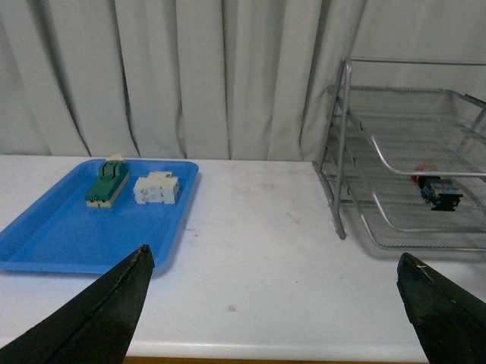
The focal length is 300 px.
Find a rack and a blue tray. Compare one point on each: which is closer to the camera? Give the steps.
Rack: at (422, 147), depth ≈ 66.9 cm
Blue tray: at (63, 235), depth ≈ 50.1 cm
Comparison: 50.1 < 66.9
Closer to the camera: blue tray
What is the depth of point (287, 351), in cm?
34.3
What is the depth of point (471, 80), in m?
0.616
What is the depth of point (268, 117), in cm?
68.1
